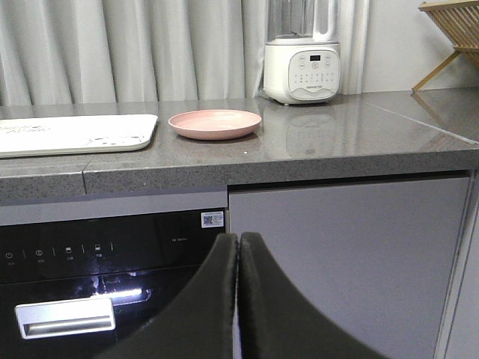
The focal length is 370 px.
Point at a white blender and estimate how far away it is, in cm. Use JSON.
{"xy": [301, 51], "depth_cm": 98.7}
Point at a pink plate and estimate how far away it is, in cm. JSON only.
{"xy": [205, 123], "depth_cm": 83.9}
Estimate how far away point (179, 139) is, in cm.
74.4
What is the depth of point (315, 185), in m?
0.662
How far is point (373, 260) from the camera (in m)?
0.729
